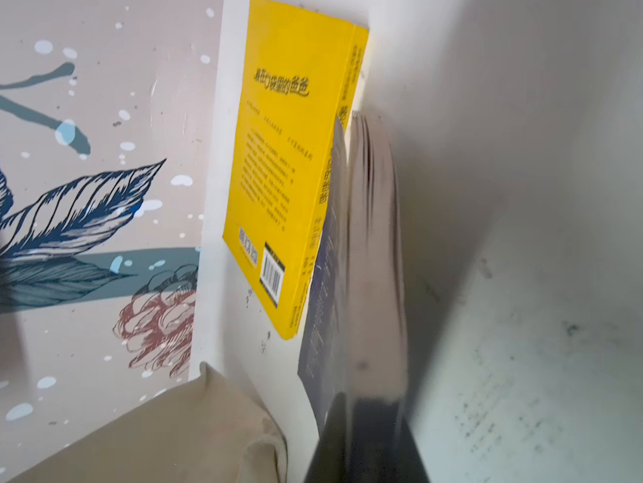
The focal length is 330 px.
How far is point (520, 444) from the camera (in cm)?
12.4
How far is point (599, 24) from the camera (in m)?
0.098
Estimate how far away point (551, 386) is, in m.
0.114
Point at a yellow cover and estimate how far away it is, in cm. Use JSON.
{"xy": [303, 47], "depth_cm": 20.8}
